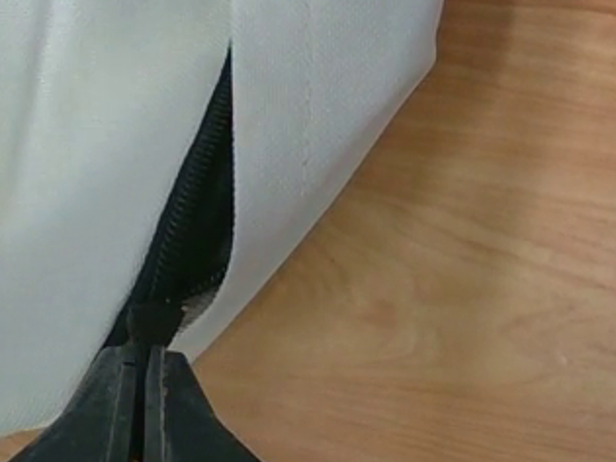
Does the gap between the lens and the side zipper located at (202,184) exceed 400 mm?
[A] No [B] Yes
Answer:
[A] No
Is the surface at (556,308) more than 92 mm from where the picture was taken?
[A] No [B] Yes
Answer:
[B] Yes
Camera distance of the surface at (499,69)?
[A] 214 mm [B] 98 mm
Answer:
[A] 214 mm
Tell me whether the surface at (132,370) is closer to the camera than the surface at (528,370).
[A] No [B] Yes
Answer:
[B] Yes
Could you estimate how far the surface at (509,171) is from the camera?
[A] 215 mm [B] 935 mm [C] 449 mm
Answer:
[A] 215 mm
